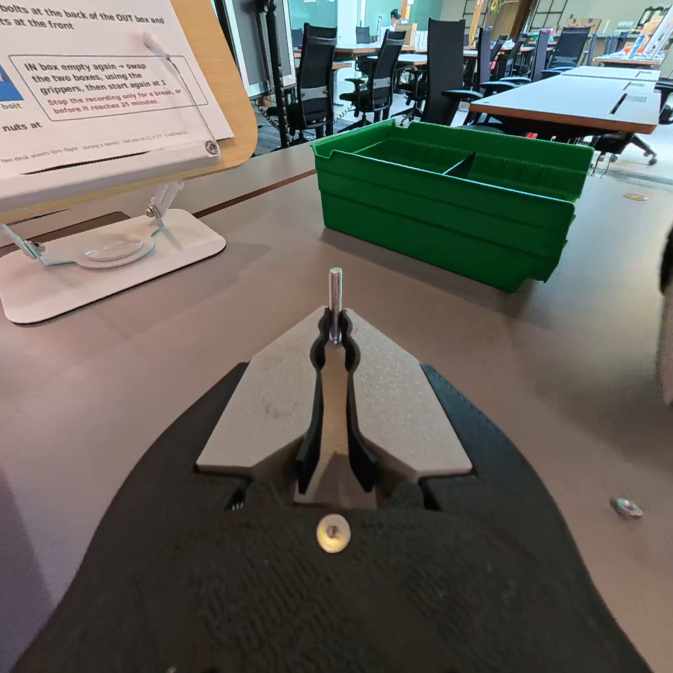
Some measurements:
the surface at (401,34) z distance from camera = 2.93 m
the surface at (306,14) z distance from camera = 4.93 m
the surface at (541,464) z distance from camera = 0.19 m
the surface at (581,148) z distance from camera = 0.35 m
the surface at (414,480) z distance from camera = 0.06 m
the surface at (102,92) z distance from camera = 0.22 m
